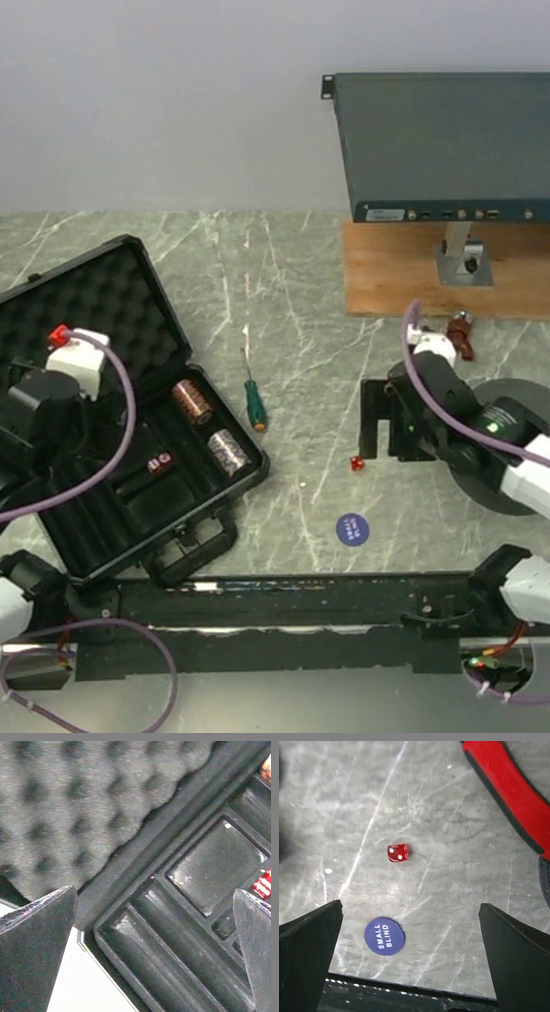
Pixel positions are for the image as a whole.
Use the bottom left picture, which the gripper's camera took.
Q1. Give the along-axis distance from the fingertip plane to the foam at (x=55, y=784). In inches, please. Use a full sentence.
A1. The approach depth from the fingertips to the foam at (x=55, y=784) is about 4.5 in.

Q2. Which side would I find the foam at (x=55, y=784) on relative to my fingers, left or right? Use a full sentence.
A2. Relative to my fingers, the foam at (x=55, y=784) is on my left.

